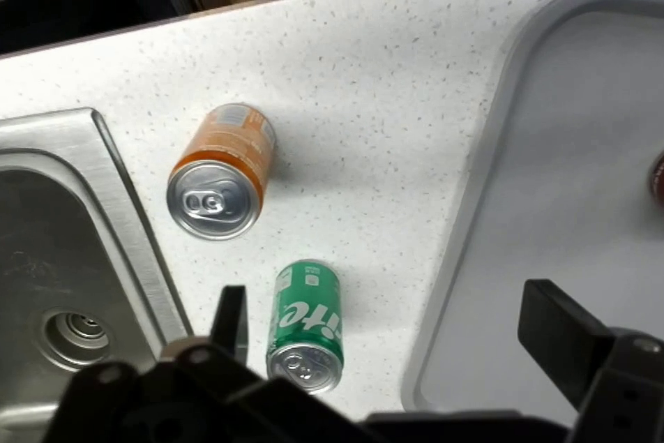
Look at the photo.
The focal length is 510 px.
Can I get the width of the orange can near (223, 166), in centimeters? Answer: Looks like 5.2 centimeters.
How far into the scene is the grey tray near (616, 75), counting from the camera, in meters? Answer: Estimated at 0.339 meters.
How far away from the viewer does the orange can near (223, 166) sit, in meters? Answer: 0.284 meters.
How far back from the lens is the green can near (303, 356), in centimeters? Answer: Looks like 35.5 centimeters.
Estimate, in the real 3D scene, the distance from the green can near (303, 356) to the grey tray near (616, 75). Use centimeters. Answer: It's about 28.3 centimeters.
